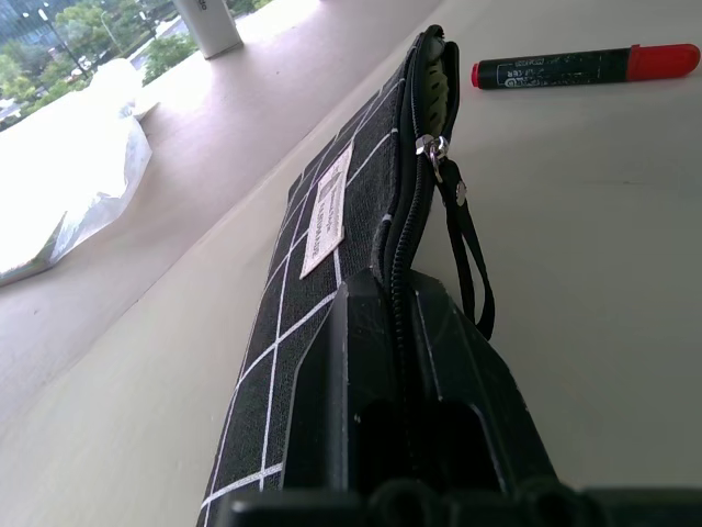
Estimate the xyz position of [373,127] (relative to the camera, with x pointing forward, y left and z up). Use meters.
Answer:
(0.147, -0.008, 0.047)

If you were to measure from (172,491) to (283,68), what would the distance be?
410 millimetres

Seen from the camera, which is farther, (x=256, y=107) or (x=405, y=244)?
(x=256, y=107)

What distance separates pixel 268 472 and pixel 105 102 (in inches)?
16.79

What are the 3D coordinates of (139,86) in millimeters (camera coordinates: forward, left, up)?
(475, 233, 199)

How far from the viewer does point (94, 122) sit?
1.254 feet

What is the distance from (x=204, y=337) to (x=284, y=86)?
0.951ft

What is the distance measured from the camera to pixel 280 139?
32.9 centimetres

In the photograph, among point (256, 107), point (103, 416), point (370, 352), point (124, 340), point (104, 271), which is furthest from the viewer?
point (256, 107)

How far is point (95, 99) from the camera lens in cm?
42.3

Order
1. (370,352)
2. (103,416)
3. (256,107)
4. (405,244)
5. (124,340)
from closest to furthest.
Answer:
(370,352) < (405,244) < (103,416) < (124,340) < (256,107)

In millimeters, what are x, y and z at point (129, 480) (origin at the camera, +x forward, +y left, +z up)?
(161, 83, -82)

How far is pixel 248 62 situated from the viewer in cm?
50.5

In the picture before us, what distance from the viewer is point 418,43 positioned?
0.147 metres

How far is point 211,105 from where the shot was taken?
430 millimetres

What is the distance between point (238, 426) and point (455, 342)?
83 mm

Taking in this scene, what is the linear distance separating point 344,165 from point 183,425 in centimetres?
12.1

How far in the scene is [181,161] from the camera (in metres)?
0.355

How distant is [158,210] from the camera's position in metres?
0.309

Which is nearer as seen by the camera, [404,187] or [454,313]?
[454,313]

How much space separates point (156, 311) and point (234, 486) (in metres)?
0.141

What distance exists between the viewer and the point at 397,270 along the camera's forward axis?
0.090 meters

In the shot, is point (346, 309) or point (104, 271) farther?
point (104, 271)
